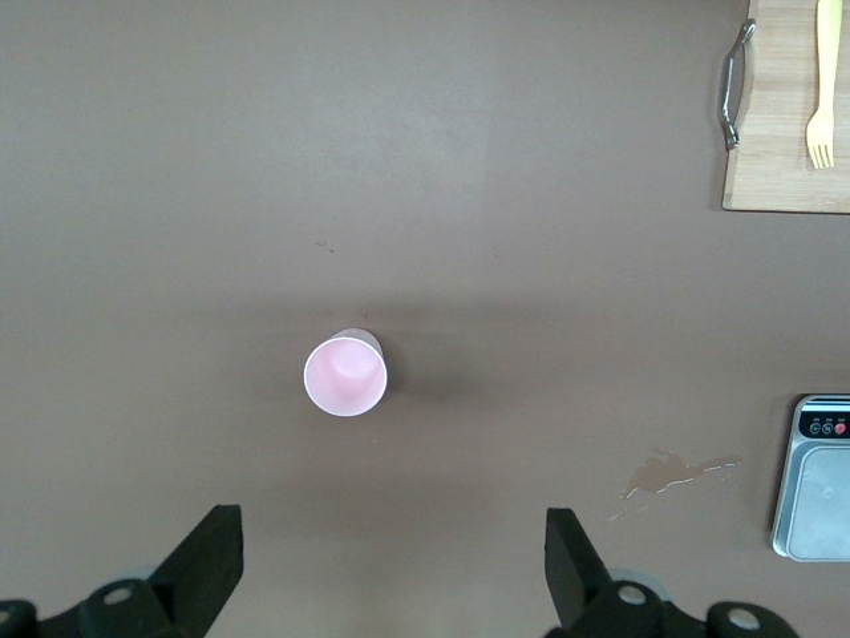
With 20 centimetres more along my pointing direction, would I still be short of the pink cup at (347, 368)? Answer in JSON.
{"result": true}

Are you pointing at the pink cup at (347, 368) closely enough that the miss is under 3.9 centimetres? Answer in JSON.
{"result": false}

